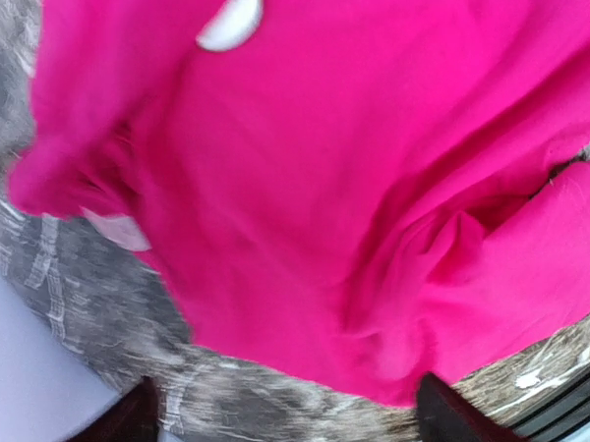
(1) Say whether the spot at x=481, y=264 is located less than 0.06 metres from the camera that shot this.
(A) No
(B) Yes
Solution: (A)
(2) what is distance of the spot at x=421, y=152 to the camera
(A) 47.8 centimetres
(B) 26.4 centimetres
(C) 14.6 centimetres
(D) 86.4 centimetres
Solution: (C)
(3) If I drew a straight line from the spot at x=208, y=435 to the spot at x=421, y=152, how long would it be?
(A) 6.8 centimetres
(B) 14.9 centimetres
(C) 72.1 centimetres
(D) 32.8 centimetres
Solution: (D)
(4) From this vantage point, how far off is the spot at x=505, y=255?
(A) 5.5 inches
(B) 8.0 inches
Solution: (A)
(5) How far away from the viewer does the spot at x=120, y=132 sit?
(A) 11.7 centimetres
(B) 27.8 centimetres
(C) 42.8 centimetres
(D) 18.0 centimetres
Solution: (D)
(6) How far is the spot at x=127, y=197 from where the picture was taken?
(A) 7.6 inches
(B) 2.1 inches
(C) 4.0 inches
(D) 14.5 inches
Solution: (A)
